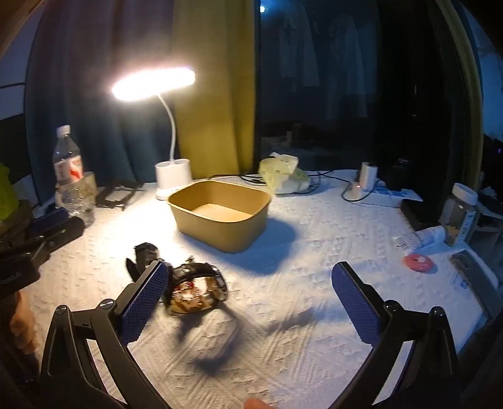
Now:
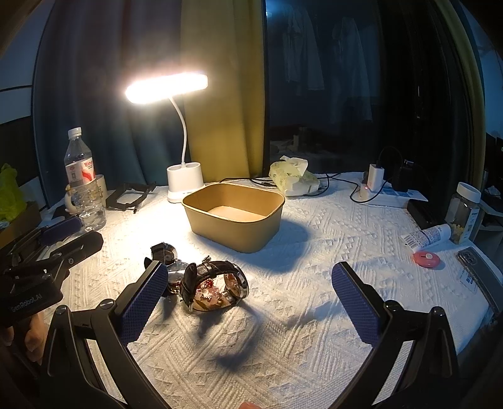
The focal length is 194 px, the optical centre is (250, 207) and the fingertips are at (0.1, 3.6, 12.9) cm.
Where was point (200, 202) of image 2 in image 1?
[186, 200]
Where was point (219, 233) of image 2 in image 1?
[204, 232]
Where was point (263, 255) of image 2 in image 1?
[247, 256]
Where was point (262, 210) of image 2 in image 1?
[248, 209]
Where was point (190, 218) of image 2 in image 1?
[175, 216]
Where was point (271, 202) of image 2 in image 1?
[257, 201]
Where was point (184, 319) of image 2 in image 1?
[165, 321]
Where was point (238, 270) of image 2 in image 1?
[217, 273]
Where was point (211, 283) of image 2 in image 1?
[192, 284]
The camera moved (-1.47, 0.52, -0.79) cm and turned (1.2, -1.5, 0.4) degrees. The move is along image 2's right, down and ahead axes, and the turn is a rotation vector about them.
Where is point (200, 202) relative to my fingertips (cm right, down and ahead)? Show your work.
Same point in image 1: (186, 200)
Lens distortion: small
Corrected for the turn = (186, 200) rotated by (-1.2, 1.5, -0.4) degrees = (192, 205)
Parallax in x = 192 − 200 = -8 px, too small to triangulate
Estimated depth ≈ 36.5 cm
Right of the camera ≈ -9.8 cm
Down from the camera ≈ -1.0 cm
From the fingertips = (right, down, depth) − fingertips = (-9.8, -1.0, 36.5) − (0.1, 3.6, 12.9) = (-9.9, -4.6, 23.6) cm
Would closing now pinch that exact spot? no
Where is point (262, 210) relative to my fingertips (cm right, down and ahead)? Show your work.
Same point in image 1: (248, 209)
Lens distortion: small
Corrected for the turn = (248, 209) rotated by (-1.2, 1.5, -0.4) degrees = (253, 213)
Parallax in x = 253 − 262 = -9 px, too small to triangulate
Estimated depth ≈ 35.7 cm
Right of the camera ≈ 2.1 cm
Down from the camera ≈ 0.4 cm
From the fingertips = (right, down, depth) − fingertips = (2.1, 0.4, 35.7) − (0.1, 3.6, 12.9) = (2.0, -3.2, 22.8) cm
Would closing now pinch that exact spot? no
